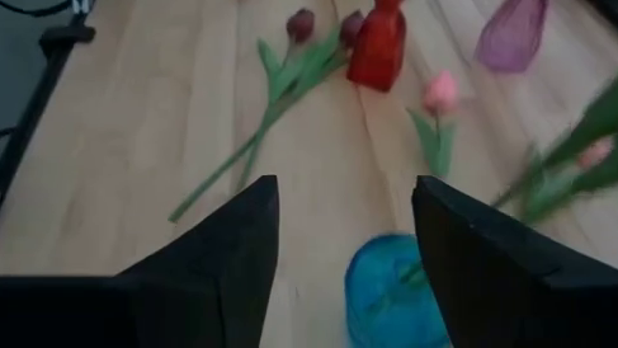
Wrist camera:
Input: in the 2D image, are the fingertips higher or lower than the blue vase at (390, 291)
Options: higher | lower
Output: higher
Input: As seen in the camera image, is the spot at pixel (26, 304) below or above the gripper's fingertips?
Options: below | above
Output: below
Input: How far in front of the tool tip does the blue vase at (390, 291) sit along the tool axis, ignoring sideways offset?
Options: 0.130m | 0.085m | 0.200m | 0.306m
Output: 0.085m
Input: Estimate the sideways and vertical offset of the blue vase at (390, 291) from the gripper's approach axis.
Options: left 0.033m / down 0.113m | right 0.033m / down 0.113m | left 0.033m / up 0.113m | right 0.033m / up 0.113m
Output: right 0.033m / down 0.113m
